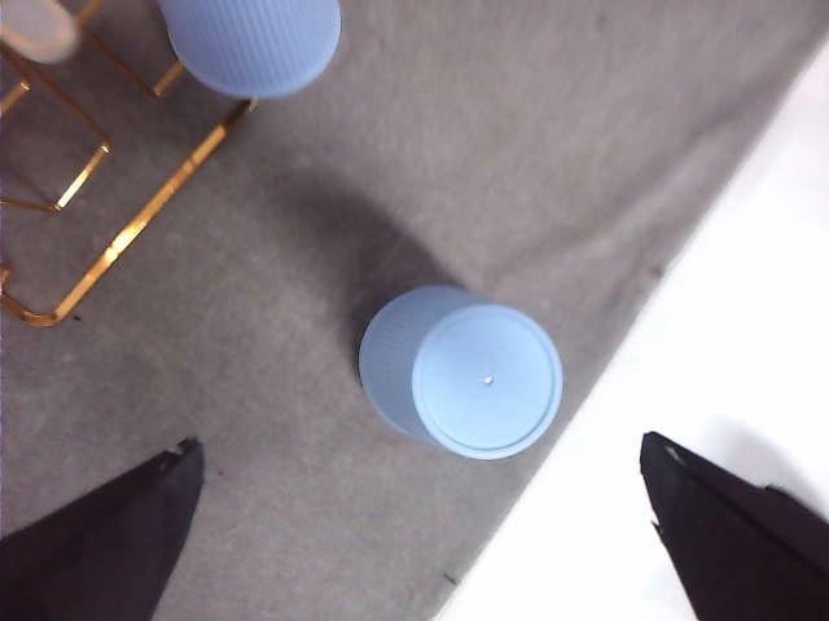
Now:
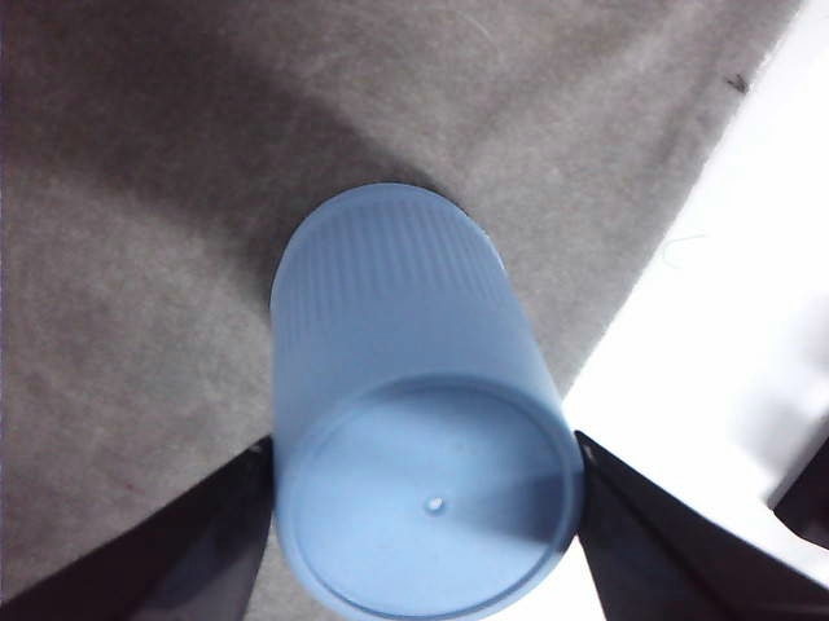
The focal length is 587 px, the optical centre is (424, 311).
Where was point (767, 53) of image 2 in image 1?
[674, 258]
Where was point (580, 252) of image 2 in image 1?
[559, 357]
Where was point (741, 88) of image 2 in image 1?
[658, 275]
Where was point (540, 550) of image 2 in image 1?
[536, 415]
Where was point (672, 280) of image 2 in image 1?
[618, 388]
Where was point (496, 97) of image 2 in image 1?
[515, 253]
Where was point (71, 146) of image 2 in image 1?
[268, 235]
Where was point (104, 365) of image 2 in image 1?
[237, 373]
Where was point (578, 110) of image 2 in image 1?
[562, 269]
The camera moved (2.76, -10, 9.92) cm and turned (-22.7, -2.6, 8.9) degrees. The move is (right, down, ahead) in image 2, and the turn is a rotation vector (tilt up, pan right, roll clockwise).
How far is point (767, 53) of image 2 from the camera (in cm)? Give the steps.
Match in image 1: (674, 258)
Lens distortion: small
Corrected for the turn = (674, 258) rotated by (22.7, 2.6, -8.9) degrees = (712, -53)
Disparity in y = -53 - 53 = -106 px
Pixels from centre = -53 - 311 = -364 px
Depth = (focal length × move down - pixels from centre × move ahead) / disparity = (587 × (-10) - (-364) × 9.92) / (-106) = (-5870 - (-3610.88)) / (-106) = -2259.12 / (-106) = 21.3 cm
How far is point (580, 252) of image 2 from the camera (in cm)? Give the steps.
Match in image 1: (559, 357)
Lens distortion: small
Corrected for the turn = (559, 357) rotated by (22.7, 2.6, -8.9) degrees = (583, 92)
Disparity in y = 92 - 252 = -160 px
Pixels from centre = 92 - 311 = -219 px
Depth = (focal length × move down - pixels from centre × move ahead) / disparity = (587 × (-10) - (-219) × 9.92) / (-160) = (-5870 - (-2172.48)) / (-160) = -3697.52 / (-160) = 23.1 cm
